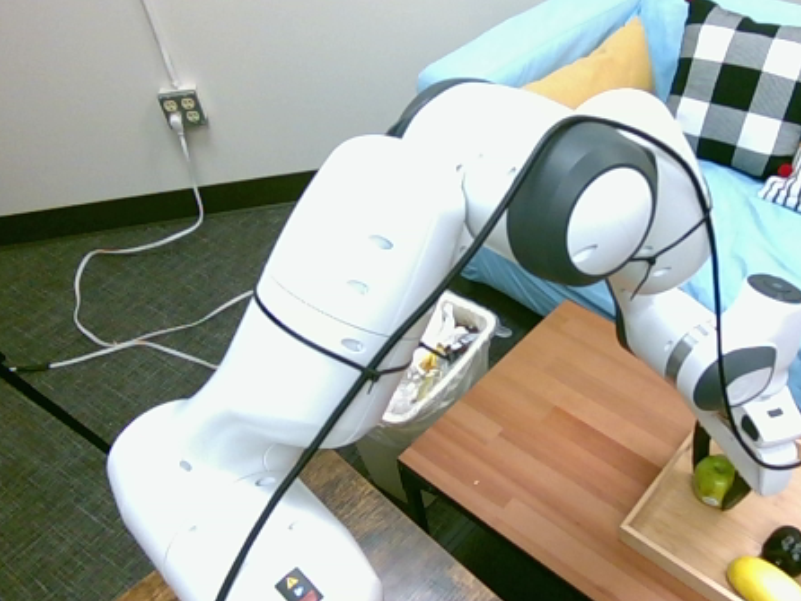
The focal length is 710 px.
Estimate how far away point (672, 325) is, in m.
0.79
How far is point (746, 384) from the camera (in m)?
0.76
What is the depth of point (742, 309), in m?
0.77
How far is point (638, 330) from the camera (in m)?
0.81
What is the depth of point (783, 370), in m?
0.83
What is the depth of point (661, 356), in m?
0.79
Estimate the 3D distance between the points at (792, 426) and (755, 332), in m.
0.14
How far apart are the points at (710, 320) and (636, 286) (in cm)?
18.9
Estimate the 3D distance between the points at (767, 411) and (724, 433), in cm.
9.4
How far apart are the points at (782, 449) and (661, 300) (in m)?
0.23
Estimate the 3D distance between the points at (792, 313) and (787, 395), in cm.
12.9
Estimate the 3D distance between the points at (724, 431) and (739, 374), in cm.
19.6
